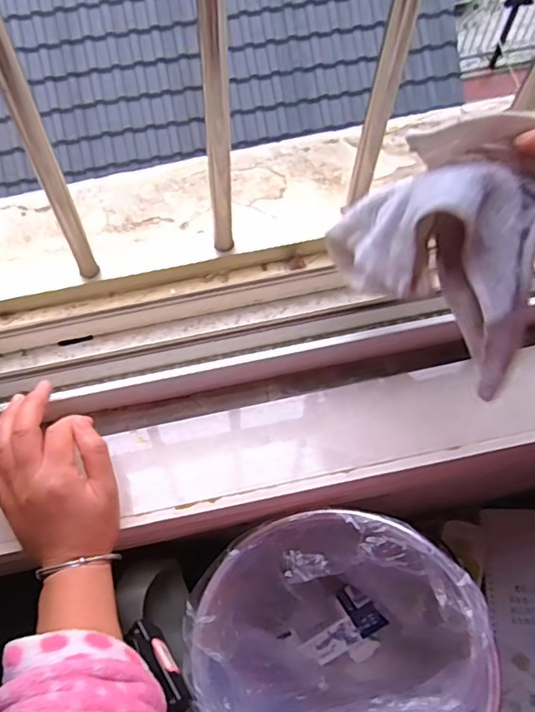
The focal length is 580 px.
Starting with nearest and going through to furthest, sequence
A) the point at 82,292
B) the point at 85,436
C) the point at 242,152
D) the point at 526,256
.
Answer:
the point at 526,256 < the point at 85,436 < the point at 82,292 < the point at 242,152

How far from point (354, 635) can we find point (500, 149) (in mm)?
508

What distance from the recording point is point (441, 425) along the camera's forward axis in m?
0.916

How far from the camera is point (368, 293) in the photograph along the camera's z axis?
456 millimetres

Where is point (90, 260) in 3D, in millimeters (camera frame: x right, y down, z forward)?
(-165, -87, 533)

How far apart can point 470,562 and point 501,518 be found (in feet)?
0.269

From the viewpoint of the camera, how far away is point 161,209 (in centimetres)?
61.8

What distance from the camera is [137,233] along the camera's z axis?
1.987 feet

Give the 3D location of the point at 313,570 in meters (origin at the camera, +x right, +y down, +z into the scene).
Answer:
(0.039, 0.184, 0.482)

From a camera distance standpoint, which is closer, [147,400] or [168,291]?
[147,400]

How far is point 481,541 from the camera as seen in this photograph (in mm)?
740

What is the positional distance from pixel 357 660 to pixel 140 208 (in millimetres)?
569

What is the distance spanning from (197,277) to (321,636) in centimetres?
41.3

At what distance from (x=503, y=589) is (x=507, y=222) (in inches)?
21.18

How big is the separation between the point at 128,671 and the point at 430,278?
12.30 inches

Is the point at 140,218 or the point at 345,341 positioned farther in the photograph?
the point at 140,218

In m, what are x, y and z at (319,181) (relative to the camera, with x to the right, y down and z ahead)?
(0.052, -0.182, 0.643)

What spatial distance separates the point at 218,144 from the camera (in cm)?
46.3

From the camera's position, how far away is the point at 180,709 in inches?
14.32

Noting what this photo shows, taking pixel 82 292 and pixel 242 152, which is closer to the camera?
pixel 82 292

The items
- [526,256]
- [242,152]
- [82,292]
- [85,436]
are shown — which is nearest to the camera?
[526,256]

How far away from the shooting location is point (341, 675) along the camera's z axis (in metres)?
0.578

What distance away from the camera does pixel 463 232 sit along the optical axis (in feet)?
1.213
